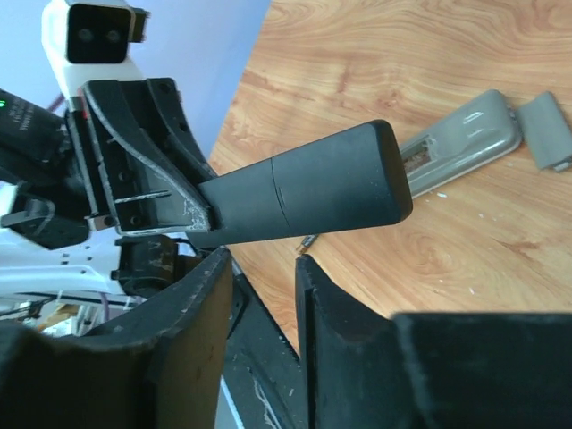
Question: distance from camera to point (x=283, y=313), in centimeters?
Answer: approximately 44.1 cm

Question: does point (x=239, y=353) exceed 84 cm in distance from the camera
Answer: no

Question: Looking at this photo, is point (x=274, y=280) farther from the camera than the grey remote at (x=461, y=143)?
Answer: yes

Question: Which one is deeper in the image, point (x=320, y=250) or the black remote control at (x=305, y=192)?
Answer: point (x=320, y=250)

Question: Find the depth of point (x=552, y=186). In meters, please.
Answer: approximately 0.245 m

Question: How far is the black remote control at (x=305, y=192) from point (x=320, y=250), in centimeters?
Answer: approximately 26.2 cm

